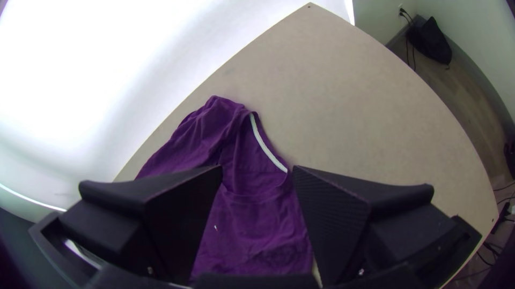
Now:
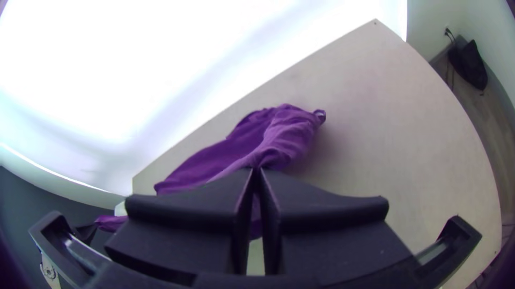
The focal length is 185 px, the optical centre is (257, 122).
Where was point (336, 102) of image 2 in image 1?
[269, 89]
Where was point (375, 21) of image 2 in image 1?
[309, 4]
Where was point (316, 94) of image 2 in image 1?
[250, 85]
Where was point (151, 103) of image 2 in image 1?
[104, 116]
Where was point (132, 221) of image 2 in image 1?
on the gripper
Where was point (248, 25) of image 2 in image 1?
[181, 28]
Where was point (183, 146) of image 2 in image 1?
[138, 157]
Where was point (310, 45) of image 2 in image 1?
[247, 39]
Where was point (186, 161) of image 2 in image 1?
[140, 169]
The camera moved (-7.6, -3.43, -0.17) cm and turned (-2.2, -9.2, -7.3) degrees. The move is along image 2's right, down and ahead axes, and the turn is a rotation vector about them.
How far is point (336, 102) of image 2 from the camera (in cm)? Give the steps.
Match in image 1: (269, 89)
Lens distortion: too large to triangulate
Estimated depth ≈ 37.8 cm
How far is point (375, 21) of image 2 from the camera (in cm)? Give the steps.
Match in image 1: (309, 4)
Lens distortion: too large to triangulate
Estimated depth ≈ 38.7 cm
